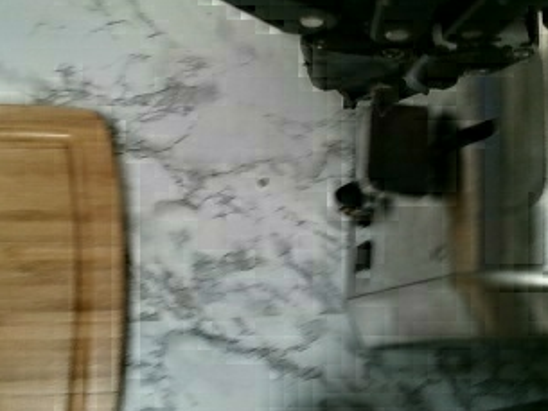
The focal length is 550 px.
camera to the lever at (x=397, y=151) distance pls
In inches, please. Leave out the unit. 8.8
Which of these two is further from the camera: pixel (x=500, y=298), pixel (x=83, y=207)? pixel (x=83, y=207)
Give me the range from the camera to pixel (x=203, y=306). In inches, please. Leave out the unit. 13.5
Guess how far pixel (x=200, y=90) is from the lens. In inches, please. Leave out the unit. 14.7
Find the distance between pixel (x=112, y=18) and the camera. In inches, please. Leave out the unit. 14.9
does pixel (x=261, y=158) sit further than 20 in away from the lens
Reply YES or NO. NO.
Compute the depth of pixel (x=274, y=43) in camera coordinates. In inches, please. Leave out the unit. 15.3
